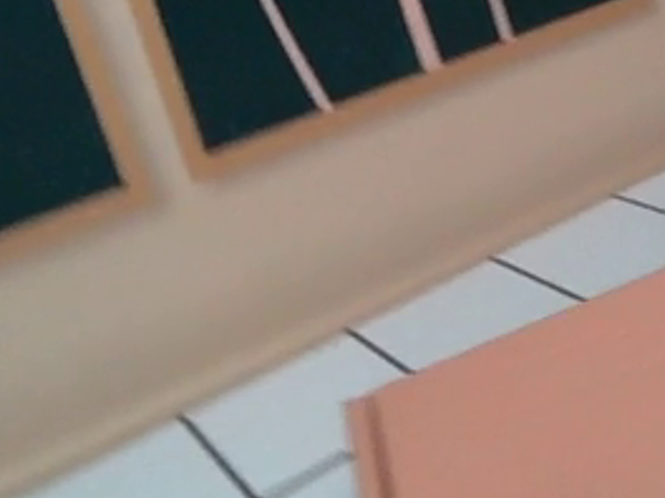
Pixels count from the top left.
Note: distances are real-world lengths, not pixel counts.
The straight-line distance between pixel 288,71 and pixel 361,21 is 5.1 cm.
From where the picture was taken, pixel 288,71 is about 54.6 cm away.
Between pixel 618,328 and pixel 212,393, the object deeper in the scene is pixel 212,393.
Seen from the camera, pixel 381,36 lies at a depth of 56.3 cm.
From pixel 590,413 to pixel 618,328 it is 3.0 cm.
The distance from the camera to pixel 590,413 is 23.5 cm.
